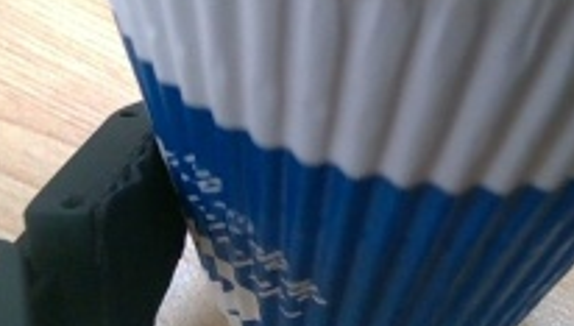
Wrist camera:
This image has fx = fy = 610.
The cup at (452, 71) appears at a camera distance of 34 mm.
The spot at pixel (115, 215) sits 63 mm from the camera.
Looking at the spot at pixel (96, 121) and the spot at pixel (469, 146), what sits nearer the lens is the spot at pixel (469, 146).
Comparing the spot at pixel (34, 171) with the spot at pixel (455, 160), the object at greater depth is the spot at pixel (34, 171).
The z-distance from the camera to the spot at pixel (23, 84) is 151 mm.
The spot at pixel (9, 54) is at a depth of 157 mm.
